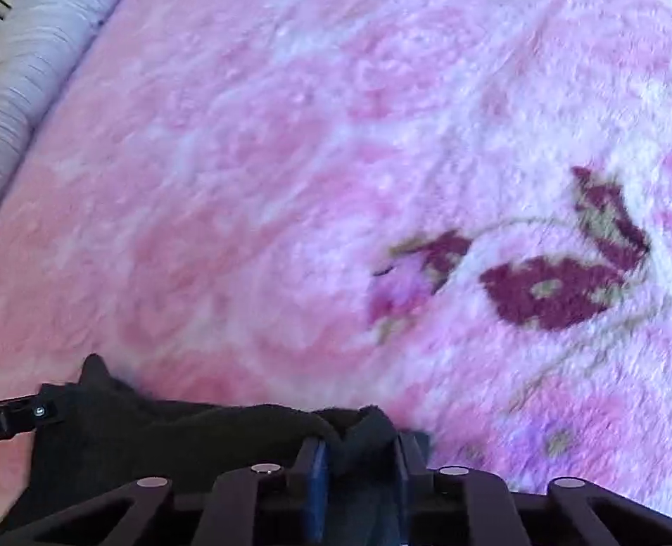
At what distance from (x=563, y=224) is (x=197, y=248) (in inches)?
8.13

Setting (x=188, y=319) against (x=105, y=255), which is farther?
(x=105, y=255)

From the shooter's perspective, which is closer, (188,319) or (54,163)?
(188,319)

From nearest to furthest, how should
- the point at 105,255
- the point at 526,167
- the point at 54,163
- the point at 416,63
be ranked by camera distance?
the point at 526,167 → the point at 416,63 → the point at 105,255 → the point at 54,163

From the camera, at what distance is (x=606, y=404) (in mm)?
136

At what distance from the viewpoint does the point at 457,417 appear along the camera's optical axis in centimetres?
16.3

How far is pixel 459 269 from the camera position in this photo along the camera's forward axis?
188 mm

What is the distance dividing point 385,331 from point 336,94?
0.15 m

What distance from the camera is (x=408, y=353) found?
0.608 feet

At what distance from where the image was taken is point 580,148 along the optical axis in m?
0.18

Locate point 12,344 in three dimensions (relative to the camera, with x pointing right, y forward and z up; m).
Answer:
(-0.315, 0.434, -0.061)

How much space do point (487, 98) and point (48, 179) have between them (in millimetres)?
554

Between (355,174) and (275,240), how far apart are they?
51 millimetres

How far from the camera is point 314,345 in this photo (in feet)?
0.70

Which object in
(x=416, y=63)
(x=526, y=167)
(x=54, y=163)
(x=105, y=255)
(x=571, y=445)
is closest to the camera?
(x=571, y=445)

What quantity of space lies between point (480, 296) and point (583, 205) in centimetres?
5.0

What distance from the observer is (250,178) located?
0.980 feet

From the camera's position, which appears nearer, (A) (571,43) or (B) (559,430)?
(B) (559,430)

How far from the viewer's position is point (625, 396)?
0.13 metres

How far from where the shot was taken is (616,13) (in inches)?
7.62

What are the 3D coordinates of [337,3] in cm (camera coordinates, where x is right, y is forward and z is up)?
(-0.1, 34.5, 19.7)

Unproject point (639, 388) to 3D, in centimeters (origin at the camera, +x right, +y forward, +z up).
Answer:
(8.9, 13.2, -3.2)

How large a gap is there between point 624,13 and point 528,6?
0.05 meters
